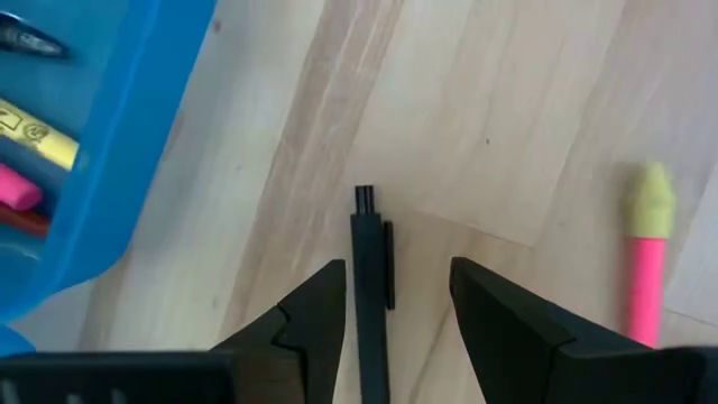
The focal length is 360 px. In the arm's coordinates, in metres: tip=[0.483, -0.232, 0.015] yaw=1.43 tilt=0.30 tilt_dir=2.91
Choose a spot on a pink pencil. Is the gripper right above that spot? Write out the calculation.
Pink pencil: pixel (645, 264)
Spot straight below the gripper: (392, 263)
Gap right in the image ~ 0.081 m
Gap up in the image ~ 0.000 m
Image right, in the arm's axes = (cos(yaw), sin(yaw)) = (cos(1.43), sin(1.43)) = (0.140, 0.990)
Image up, in the arm's axes = (-sin(yaw), cos(yaw)) = (-0.990, 0.140)
Move = gap right * image right + gap up * image up = 0.081 * (0.140, 0.990) + 0.000 * (-0.990, 0.140) = (0.011, 0.080) m
New position = tip + move = (0.483, -0.232) + (0.011, 0.080) = (0.494, -0.152) m
Length of the move = sqrt(0.011**2 + 0.080**2) = 0.081 m
Lined up (within 0.02 m)? 0.081 >= 0.02, so no
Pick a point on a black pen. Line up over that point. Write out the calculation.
Black pen: pixel (368, 279)
Spot straight below the gripper: (392, 263)
Gap right in the image ~ -0.007 m
Gap up in the image ~ -0.005 m
Image right, in the arm's axes = (cos(yaw), sin(yaw)) = (cos(1.43), sin(1.43)) = (0.140, 0.990)
Image up, in the arm's axes = (-sin(yaw), cos(yaw)) = (-0.990, 0.140)
Move = gap right * image right + gap up * image up = -0.007 * (0.140, 0.990) + (-0.005) * (-0.990, 0.140) = (0.004, -0.008) m
New position = tip + move = (0.483, -0.232) + (0.004, -0.008) = (0.487, -0.240) m
Length of the move = sqrt(0.004**2 + (-0.008)**2) = 0.009 m
Lined up to begin with (within 0.02 m)? 0.009 < 0.02, so yes
